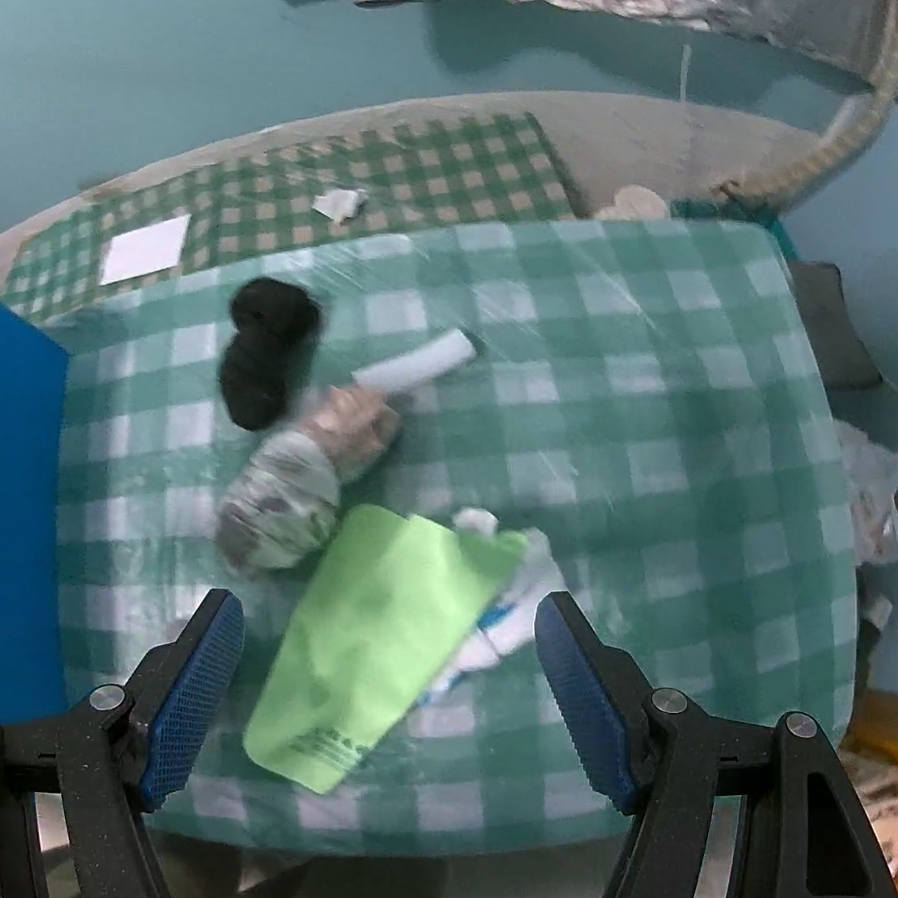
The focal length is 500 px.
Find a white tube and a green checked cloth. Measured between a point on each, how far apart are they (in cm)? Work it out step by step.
White tube: pixel (402, 373), depth ≈ 27.9 cm
Green checked cloth: pixel (474, 170), depth ≈ 71.6 cm
Gap across the image ≈ 46.8 cm
Depth gap = 71.6 − 27.9 = 43.7 cm
Total distance = √(gap across the image² + depth gap²) = √(46.8² + 43.7²) = 64.0 cm
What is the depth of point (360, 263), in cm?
31.3
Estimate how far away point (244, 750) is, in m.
0.25
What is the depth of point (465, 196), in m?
0.71
